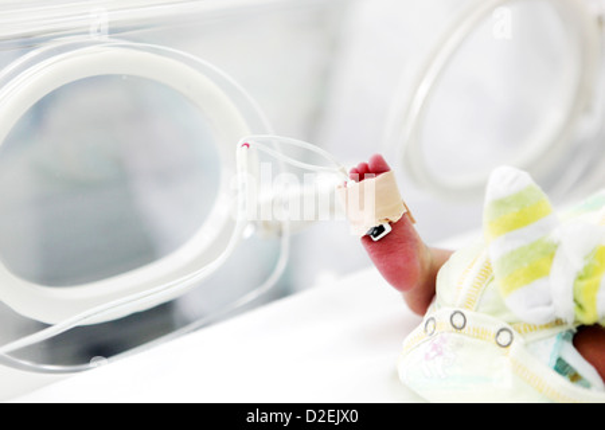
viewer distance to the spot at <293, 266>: 66.5 cm
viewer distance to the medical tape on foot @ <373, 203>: 49.4 cm
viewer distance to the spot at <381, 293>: 60.2 cm
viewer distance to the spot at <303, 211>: 61.0 cm
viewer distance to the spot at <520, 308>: 46.9 cm
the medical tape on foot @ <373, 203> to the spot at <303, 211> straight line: 12.1 cm
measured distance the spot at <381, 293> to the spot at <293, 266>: 8.4 cm
